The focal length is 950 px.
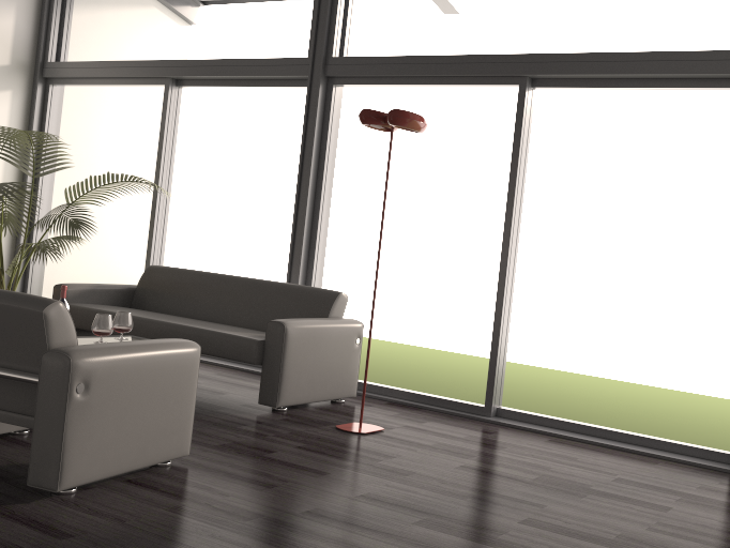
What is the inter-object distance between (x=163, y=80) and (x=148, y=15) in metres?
2.18

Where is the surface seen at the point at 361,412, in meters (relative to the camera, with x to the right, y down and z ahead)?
(-0.02, 0.78, 5.36)

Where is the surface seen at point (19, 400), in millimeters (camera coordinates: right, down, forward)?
(-1320, 484, 3730)

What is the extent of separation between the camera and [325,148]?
689 centimetres

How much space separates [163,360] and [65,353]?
53 cm

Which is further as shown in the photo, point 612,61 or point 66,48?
point 66,48

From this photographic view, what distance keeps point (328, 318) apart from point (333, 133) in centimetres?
159

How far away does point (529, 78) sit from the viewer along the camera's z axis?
6038 mm

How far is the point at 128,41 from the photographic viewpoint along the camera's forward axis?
9.54m

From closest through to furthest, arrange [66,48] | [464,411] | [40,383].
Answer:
[40,383] < [464,411] < [66,48]

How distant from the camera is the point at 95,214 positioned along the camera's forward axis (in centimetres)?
945

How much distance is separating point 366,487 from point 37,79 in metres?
6.02

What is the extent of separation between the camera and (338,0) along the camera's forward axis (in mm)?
6826

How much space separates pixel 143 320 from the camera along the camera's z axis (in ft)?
20.2

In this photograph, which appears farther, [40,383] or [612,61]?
[612,61]

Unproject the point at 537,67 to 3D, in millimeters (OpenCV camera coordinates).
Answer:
(1093, -1303, 5912)

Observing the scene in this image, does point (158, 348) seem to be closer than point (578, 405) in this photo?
Yes

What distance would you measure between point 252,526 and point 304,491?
0.54 meters

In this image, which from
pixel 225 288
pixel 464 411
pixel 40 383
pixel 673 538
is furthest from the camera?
pixel 225 288

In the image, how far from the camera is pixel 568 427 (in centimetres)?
586

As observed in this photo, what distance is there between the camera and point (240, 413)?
5.49m

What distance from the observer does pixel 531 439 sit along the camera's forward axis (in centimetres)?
557

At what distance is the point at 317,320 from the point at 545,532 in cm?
251
